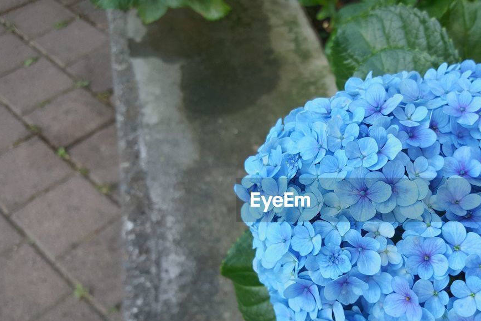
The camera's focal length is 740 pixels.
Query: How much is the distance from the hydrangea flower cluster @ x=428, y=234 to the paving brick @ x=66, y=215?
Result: about 53.1cm
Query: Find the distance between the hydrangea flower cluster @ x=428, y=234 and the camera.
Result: about 34.5cm
